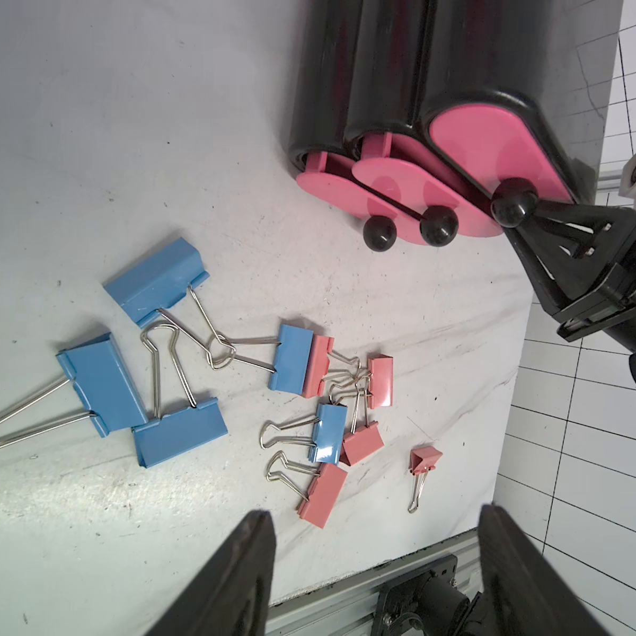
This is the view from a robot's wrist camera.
Q1. In which direction and by how much should the end effector translate sideways to align with the clip at x=92, y=363, in centimetres? Number only. Use signs: + is right.
A1. -15

Q2. Does the TCP fall short of the clip at x=92, y=363 after 20 cm along its heading? Write 1 for yes and 0 for no.
A2. 0

